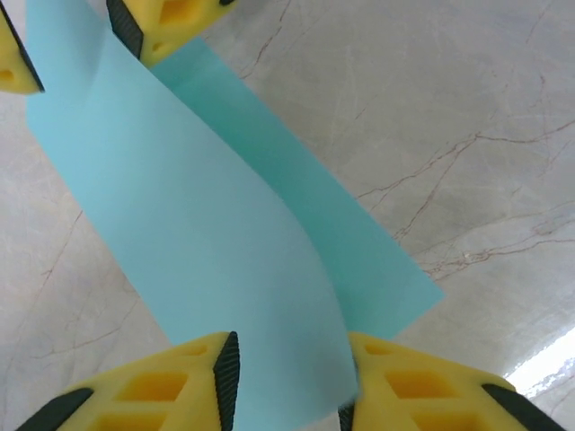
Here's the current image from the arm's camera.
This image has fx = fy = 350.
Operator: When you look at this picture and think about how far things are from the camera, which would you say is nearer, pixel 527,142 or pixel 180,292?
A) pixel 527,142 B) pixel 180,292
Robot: A
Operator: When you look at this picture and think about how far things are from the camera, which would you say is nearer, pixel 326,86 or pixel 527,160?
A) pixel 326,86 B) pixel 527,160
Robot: B
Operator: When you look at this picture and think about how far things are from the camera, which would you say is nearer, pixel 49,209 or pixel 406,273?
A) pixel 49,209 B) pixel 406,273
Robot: B
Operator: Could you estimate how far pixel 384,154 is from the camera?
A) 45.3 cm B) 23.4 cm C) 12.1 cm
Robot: C
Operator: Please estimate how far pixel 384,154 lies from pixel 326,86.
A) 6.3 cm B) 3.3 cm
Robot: B
